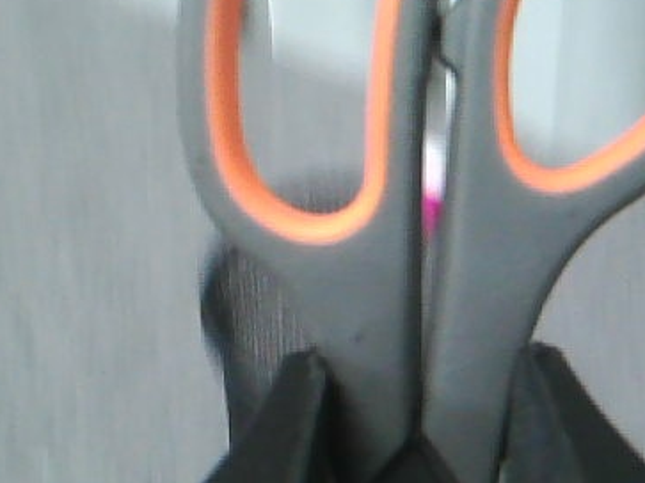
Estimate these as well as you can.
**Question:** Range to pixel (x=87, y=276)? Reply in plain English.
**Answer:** It's about 41.5 cm away.

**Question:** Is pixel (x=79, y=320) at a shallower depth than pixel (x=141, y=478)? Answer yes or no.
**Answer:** No.

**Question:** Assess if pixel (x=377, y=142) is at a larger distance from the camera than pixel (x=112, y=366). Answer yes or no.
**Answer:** No.

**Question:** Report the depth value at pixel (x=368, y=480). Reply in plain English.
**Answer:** Close to 11.7 cm.

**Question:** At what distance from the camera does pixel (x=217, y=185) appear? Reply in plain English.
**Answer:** 11.5 cm, roughly.

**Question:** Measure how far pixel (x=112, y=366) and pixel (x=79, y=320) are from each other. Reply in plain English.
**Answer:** They're about 3.2 cm apart.

